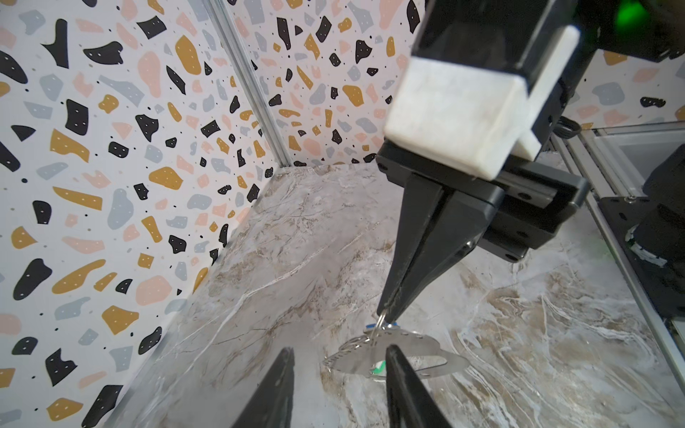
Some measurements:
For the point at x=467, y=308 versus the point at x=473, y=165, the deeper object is the point at x=467, y=308.
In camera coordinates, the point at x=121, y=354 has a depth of 42 cm.
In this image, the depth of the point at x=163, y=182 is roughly 48 cm.
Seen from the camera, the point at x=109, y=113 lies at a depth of 39 cm.
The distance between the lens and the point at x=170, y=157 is 49 cm.
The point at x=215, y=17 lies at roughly 56 cm from the camera.
